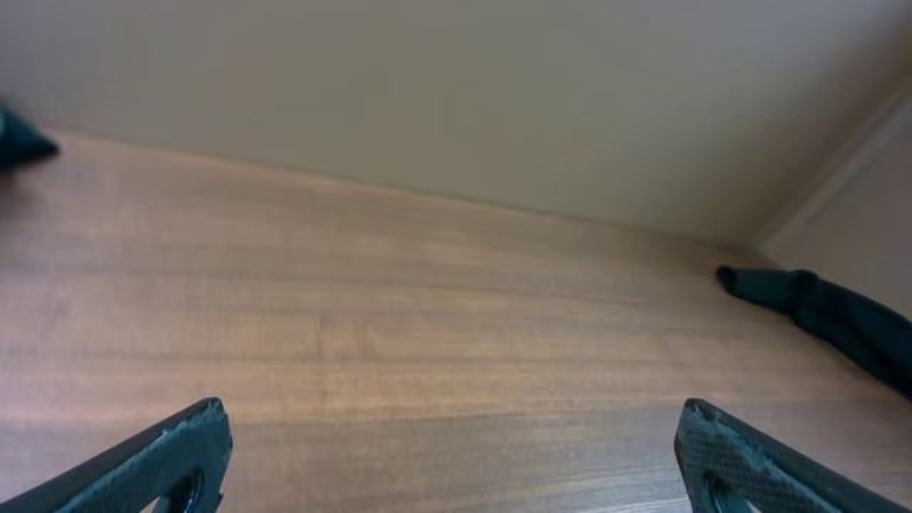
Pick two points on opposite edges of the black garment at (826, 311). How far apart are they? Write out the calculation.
True span ≈ 7.8 cm
Opposite edges: (813, 334), (841, 287)
Span in pixels = sqrt((841 - 813)^2 + (334 - 287)^2) = 55 px
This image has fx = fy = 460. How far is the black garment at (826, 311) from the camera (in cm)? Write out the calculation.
Distance = focal length * true span / span in pixels = 460 * 7.8 / 55 = 65.2 cm
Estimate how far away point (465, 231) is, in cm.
59.8
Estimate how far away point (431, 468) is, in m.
0.291
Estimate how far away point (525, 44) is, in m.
0.581
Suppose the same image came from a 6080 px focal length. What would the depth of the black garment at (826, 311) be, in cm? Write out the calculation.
Distance = focal length * true span / span in pixels = 6080 * 7.8 / 55 = 862.3 cm
